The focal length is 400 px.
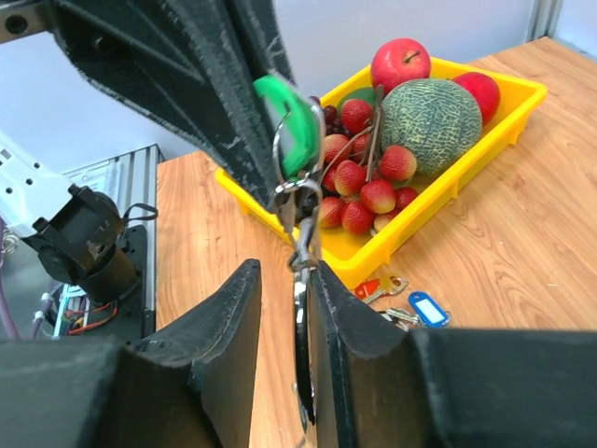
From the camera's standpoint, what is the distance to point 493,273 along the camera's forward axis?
41.6 centimetres

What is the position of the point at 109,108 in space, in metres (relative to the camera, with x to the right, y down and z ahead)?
(-0.313, -0.191, 0.650)

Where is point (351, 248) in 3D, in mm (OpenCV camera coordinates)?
(61, 29, 468)

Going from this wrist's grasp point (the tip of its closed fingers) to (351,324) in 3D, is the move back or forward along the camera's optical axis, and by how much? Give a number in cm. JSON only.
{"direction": "back", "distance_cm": 6.3}

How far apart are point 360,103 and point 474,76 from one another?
179mm

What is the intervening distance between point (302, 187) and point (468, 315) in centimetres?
34.5

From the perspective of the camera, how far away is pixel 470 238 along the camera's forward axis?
1.478 ft

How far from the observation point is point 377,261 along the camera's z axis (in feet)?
1.401

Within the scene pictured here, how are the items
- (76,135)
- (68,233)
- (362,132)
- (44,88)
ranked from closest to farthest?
(68,233) < (362,132) < (44,88) < (76,135)

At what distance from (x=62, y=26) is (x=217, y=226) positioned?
0.441 metres

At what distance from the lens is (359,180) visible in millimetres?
447

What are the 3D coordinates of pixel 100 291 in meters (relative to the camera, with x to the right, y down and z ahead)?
(-0.228, 0.078, 0.452)

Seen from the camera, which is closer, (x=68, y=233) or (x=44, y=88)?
(x=68, y=233)

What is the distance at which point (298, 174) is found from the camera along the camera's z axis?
0.101 m

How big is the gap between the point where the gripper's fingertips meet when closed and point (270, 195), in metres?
0.052

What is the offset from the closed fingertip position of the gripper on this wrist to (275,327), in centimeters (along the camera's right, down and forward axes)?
(-1.3, 9.2, 27.5)

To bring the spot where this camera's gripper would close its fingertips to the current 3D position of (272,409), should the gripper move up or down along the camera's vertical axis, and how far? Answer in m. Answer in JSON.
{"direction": "down", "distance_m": 0.154}

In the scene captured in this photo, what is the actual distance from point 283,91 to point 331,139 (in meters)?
0.388

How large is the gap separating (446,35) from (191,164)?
49.1cm

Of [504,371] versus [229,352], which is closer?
[504,371]

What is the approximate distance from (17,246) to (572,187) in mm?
759

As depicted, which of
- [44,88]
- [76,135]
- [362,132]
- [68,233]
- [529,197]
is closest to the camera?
[68,233]

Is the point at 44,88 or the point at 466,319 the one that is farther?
the point at 44,88

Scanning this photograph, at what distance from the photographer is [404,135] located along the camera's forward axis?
451 millimetres

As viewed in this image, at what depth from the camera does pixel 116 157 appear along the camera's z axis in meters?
0.708

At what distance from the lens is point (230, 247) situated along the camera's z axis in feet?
1.681

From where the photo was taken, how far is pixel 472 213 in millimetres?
472
